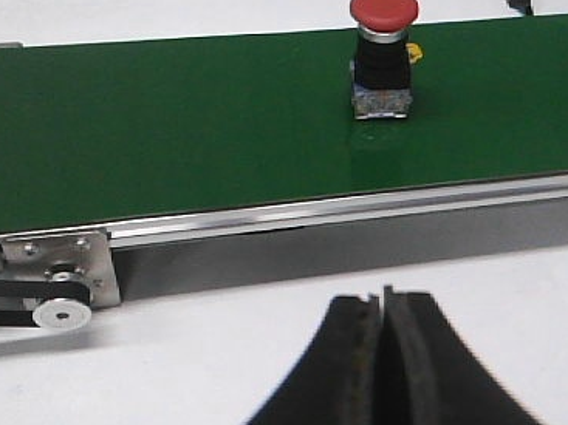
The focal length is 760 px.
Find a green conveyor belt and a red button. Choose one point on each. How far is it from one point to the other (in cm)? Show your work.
Green conveyor belt: pixel (2, 141), depth ≈ 41.9 cm
Red button: pixel (384, 10), depth ≈ 40.5 cm
Difference across the image ≈ 22.1 cm
Depth difference = 41.9 - 40.5 = 1.4 cm
Straight-line distance = √(difference across the image² + depth difference²) = √(22.1² + 1.4²) = 22.1 cm
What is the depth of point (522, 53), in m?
0.507
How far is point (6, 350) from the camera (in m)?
0.407
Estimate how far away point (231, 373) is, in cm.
40.9
